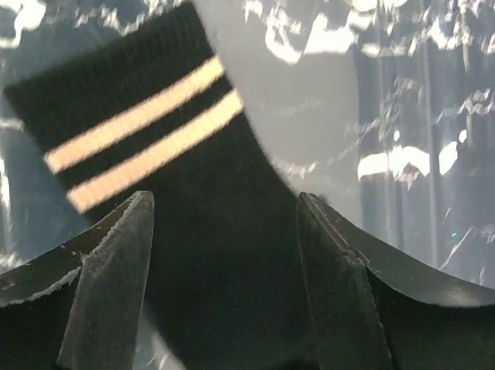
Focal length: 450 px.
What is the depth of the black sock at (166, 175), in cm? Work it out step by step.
True size ≈ 14.1 cm
Edges: (100, 50), (267, 367)
Size in the image = sqrt((267 - 100)^2 + (367 - 50)^2) = 358 px
Depth = focal length * true size / size in the image = 450 * 14.1 / 358 = 17.7 cm
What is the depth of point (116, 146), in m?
0.166
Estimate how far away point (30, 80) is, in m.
0.162
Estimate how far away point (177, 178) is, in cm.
17.4
